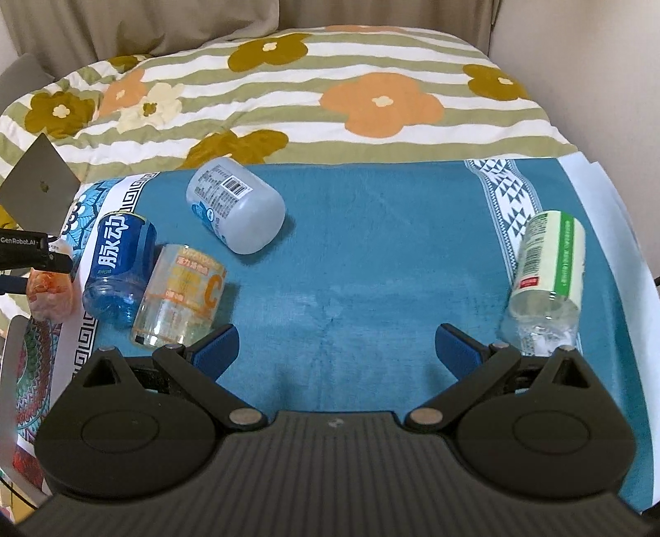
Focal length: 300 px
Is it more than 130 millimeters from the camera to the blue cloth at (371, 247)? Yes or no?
Yes.
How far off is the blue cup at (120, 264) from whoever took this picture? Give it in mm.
Approx. 199 millimeters.
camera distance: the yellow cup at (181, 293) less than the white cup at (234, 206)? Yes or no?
Yes.
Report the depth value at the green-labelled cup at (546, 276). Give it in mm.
Approx. 179 millimeters.
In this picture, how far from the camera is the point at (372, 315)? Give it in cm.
Approx. 23.3 centimeters.
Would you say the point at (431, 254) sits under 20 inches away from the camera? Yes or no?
Yes.
